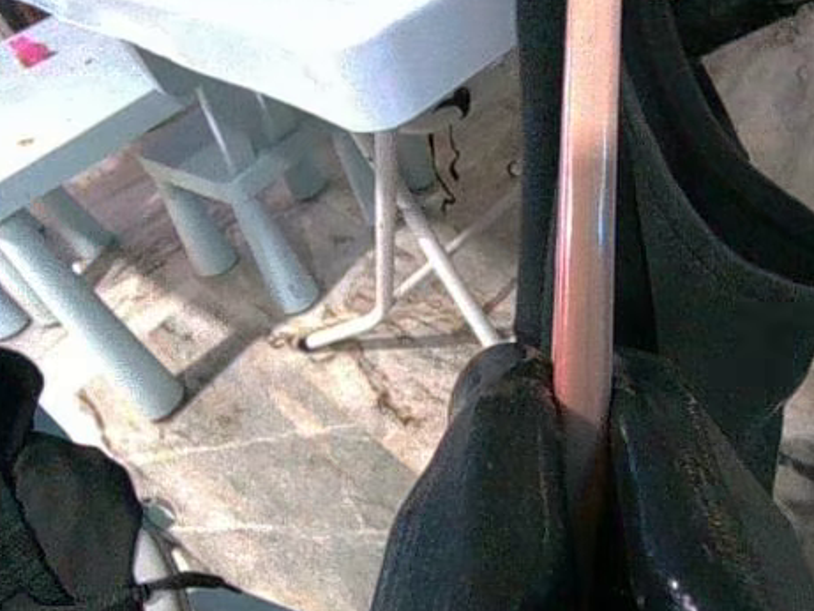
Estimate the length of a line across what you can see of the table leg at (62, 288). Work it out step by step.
True size ≈ 38.6 cm
Opposite edges: (2, 221), (172, 411)
Size in the image = √((172 − 2)² + (411 − 221)²) = 255 px
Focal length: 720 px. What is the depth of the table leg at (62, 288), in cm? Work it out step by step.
Distance from the camera = focal length × true size ÷ size in the image = 720 × 38.6 ÷ 255 = 109.0 cm
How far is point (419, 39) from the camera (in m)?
0.316
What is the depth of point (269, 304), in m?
1.332
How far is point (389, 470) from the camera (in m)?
1.051
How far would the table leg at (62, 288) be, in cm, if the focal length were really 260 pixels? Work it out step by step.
Distance from the camera = focal length × true size ÷ size in the image = 260 × 38.6 ÷ 255 = 39.4 cm
